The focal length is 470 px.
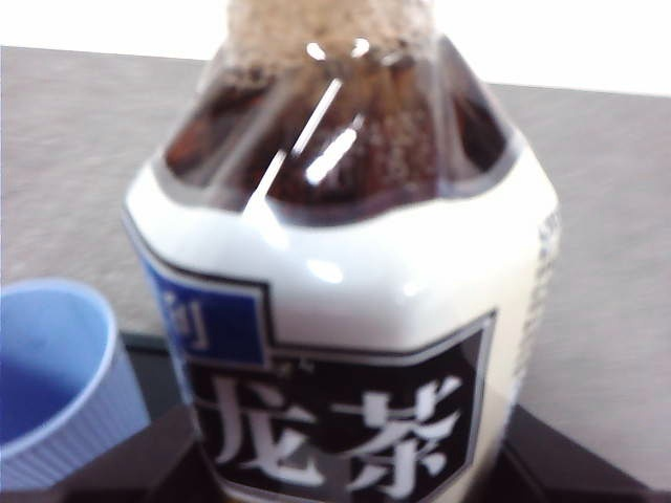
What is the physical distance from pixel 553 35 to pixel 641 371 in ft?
1.30

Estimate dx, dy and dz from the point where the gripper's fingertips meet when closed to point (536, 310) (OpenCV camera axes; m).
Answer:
(0.140, 0.015, 0.225)

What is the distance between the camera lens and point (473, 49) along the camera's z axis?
55.8cm

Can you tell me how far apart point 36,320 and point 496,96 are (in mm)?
534

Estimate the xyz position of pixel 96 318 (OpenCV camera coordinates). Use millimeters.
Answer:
(-110, 30, 211)

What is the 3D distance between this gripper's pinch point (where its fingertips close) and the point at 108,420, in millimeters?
121

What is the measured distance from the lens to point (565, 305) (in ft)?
1.16

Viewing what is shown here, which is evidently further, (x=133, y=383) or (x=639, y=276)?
(x=639, y=276)

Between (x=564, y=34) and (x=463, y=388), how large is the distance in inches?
23.28

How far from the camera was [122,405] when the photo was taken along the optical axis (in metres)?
0.20

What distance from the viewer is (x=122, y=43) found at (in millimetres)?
593

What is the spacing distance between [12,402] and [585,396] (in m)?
0.32

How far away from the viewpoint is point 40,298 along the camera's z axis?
0.21 meters

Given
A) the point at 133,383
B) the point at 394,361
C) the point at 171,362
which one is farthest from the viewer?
the point at 171,362

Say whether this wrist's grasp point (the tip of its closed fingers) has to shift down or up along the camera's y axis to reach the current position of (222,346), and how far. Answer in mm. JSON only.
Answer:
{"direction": "up", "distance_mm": 18}

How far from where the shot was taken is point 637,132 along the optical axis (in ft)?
1.73

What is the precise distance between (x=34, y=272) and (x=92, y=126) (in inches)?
8.39

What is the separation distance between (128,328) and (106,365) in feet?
0.52

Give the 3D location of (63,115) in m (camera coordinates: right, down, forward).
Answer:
(-0.308, -0.147, 0.521)

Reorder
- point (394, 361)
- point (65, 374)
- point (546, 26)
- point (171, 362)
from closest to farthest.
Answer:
1. point (394, 361)
2. point (65, 374)
3. point (171, 362)
4. point (546, 26)

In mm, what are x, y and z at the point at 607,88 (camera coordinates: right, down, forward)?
(319, -196, 575)

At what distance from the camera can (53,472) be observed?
0.18 m

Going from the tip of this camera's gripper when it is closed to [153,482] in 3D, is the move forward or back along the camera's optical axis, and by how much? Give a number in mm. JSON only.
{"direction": "back", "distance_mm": 55}

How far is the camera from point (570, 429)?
0.28 m

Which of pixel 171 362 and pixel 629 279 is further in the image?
pixel 629 279

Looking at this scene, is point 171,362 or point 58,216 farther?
point 58,216

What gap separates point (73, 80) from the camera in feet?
1.90
